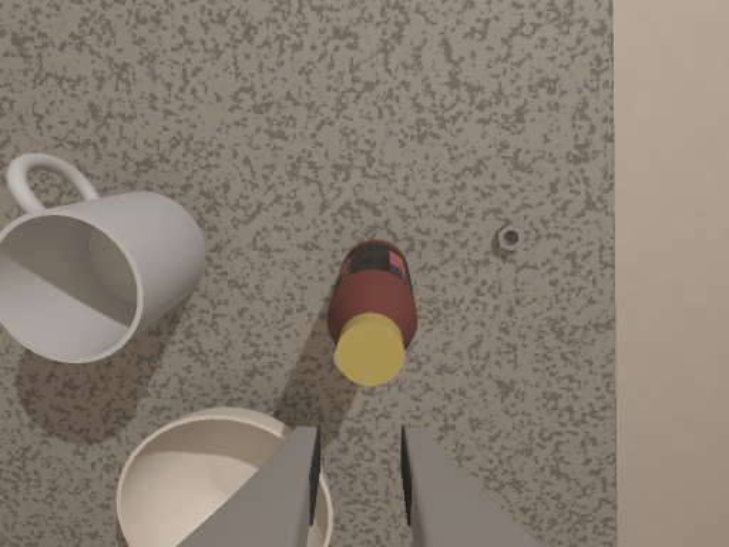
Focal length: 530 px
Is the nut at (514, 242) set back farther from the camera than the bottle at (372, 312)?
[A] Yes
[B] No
[A]
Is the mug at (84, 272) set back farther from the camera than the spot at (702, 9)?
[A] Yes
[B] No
[B]
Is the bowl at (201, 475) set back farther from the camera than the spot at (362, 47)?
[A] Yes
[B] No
[A]
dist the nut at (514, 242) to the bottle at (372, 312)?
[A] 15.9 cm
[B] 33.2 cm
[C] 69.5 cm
[A]
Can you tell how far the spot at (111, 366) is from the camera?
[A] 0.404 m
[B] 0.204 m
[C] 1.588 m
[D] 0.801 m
[A]
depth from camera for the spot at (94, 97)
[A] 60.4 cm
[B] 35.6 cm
[B]
